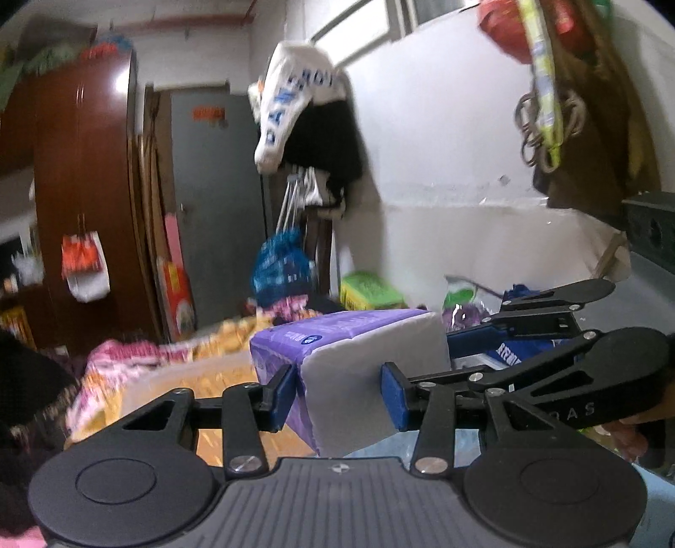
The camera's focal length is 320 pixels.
| more distant: point (463,159) or the purple tissue pack | point (463,159) |
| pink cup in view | no |
